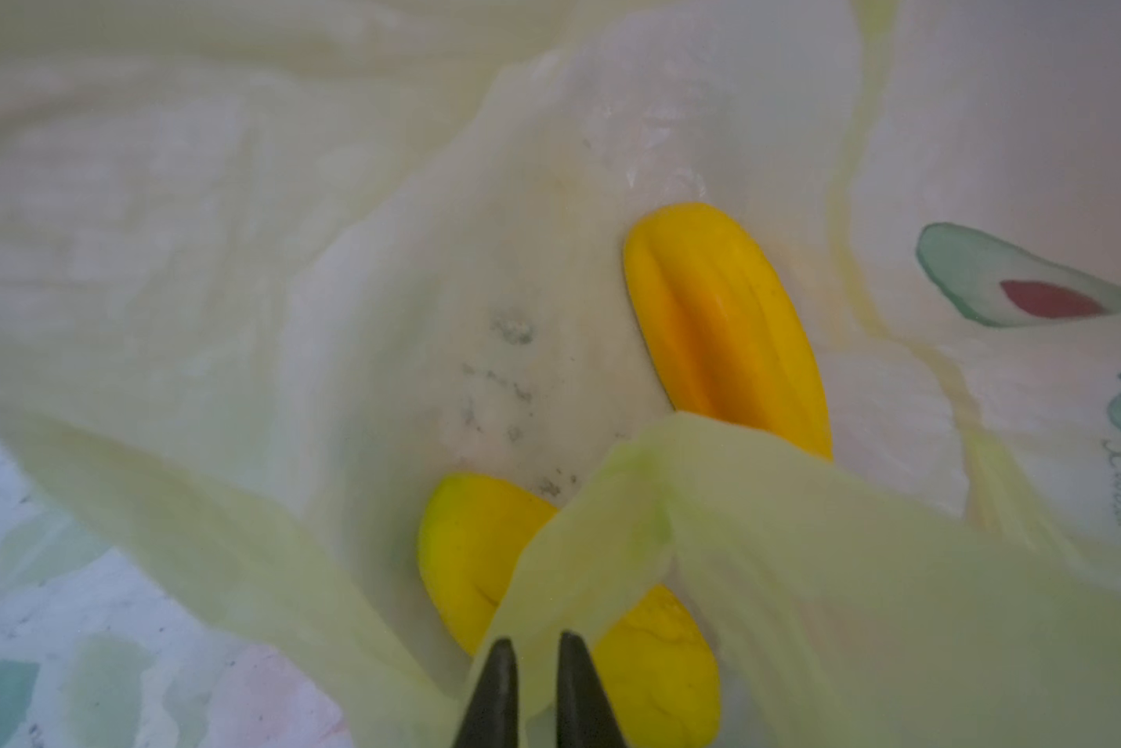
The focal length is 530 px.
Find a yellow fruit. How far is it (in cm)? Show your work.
Position in the image: (725, 339)
Edge pixels: (672, 205), (761, 429)
Apparent size = √((761 − 672)² + (429 − 205)²) = 241 px
Real size ≈ 9.1 cm
Distance = focal length × real size ÷ apparent size = 530 × 9.1 ÷ 241 = 20.0 cm
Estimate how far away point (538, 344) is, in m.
0.204
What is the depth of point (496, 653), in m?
0.086
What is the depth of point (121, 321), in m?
0.141
